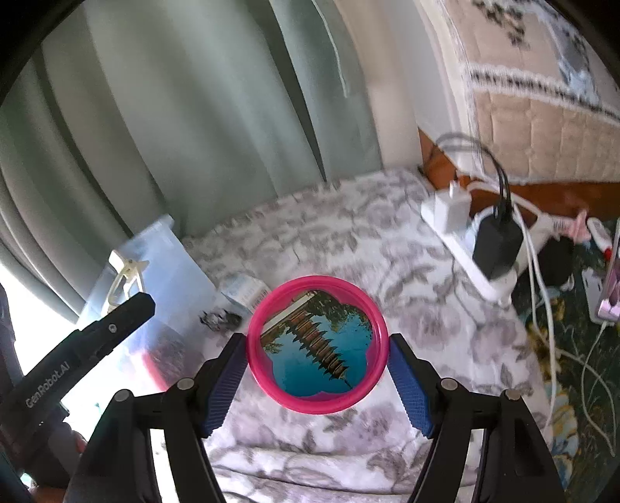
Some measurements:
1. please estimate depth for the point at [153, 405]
Approximately 0.061 m.
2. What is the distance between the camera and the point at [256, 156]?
Approximately 0.436 m.
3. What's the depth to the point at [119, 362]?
Approximately 0.181 m.
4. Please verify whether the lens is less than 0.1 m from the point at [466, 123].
No.
